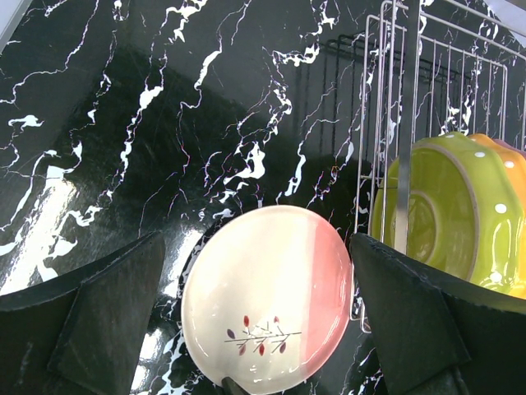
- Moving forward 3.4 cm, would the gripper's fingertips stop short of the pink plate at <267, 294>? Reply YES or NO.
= YES
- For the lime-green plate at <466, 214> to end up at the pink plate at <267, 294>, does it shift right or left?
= left
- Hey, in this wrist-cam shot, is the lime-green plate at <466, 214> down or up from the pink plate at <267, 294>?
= up
